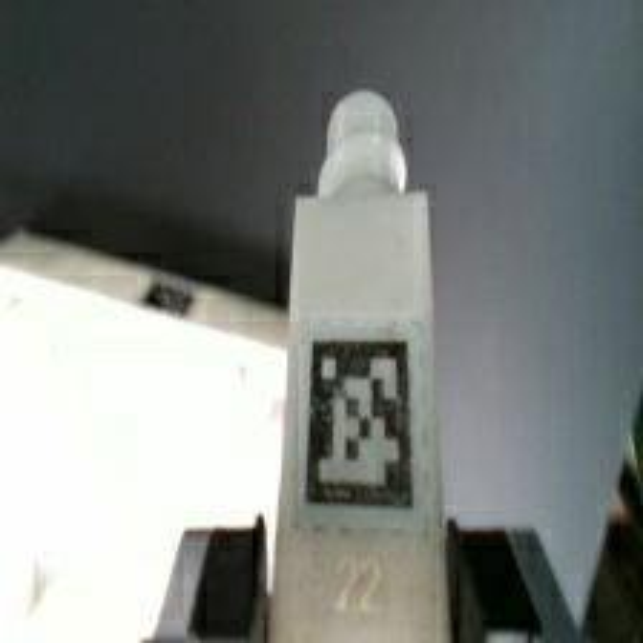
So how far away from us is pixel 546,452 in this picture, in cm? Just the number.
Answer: 25.4
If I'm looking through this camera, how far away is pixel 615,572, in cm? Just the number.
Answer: 111.3
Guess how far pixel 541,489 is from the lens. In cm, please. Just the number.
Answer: 25.8
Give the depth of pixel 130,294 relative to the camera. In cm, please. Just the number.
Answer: 21.6
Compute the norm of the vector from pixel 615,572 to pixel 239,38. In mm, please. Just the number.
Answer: 1248
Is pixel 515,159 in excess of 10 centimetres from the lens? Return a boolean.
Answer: True
